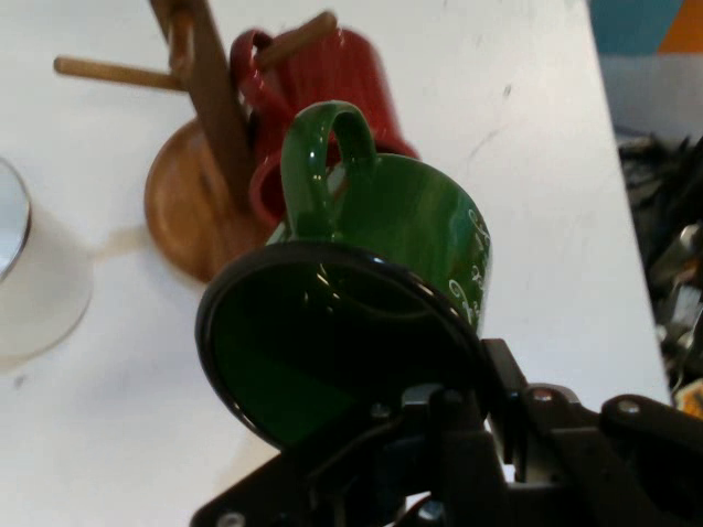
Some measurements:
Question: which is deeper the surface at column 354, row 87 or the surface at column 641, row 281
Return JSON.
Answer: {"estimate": "surface at column 641, row 281"}

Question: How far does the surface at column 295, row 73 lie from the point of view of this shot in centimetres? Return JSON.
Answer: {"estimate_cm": 35.8}

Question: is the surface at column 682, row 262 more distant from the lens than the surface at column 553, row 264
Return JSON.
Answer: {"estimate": true}

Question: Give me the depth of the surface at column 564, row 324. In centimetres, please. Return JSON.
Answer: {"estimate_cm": 42.1}

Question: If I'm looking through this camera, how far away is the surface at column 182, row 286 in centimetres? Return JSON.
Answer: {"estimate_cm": 44.8}

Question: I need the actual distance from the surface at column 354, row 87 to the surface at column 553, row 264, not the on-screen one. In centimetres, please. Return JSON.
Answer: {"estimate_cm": 17.6}

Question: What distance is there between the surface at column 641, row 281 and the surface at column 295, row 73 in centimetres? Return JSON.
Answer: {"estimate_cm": 25.3}

